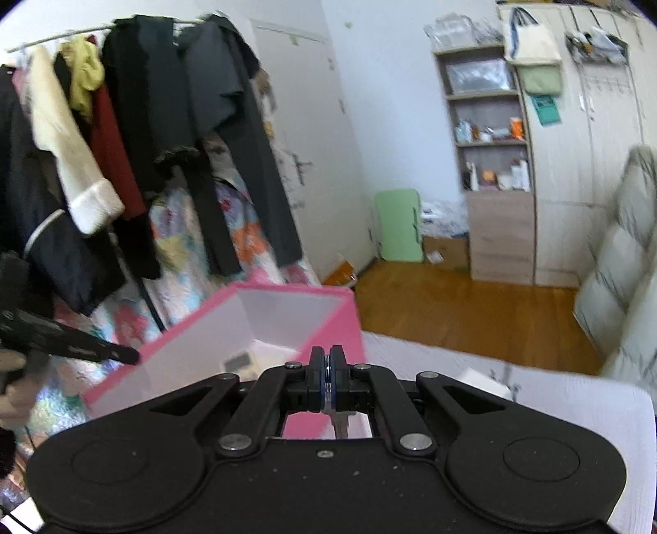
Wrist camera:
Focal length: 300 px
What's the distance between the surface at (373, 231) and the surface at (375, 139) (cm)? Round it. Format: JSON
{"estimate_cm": 78}
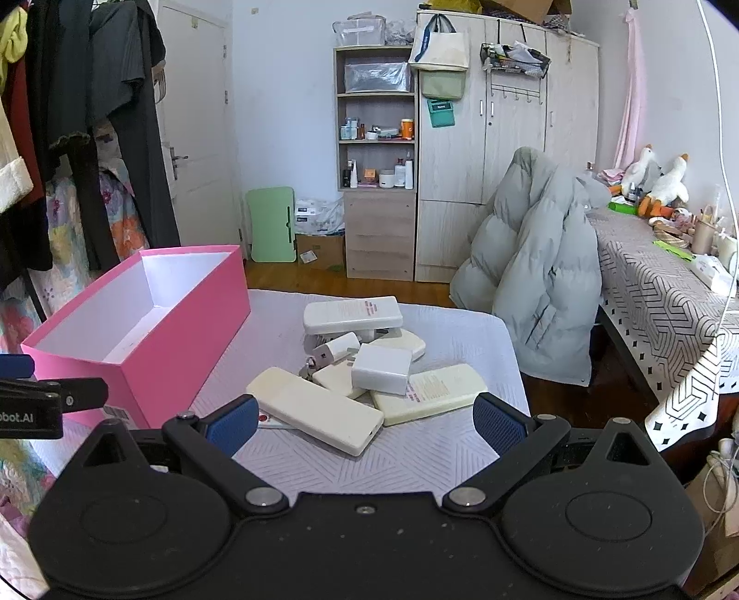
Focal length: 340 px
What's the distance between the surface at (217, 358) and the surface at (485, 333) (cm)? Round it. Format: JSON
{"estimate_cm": 37}
